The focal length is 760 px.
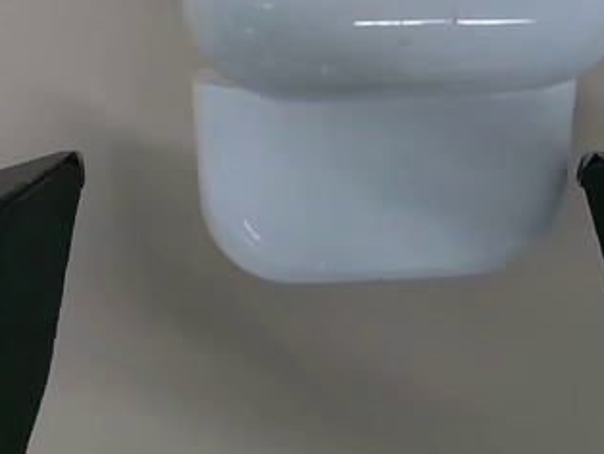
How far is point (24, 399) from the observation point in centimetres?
7.8

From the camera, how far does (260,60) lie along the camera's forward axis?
7.7 cm

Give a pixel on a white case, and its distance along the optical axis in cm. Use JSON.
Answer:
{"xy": [385, 89], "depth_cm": 8.2}

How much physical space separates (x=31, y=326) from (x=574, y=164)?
76 mm

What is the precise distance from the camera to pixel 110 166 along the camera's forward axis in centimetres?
10.5

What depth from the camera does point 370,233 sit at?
0.098 m

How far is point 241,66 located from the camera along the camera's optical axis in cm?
7.9

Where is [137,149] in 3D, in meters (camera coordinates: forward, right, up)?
(0.105, -0.023, 0.011)

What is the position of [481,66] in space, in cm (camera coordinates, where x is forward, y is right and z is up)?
(8.0, 1.9, 1.7)

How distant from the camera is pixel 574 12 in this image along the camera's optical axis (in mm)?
77

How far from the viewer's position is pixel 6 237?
0.237ft

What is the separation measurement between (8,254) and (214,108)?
0.031 m

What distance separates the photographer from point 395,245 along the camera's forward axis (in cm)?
9.9
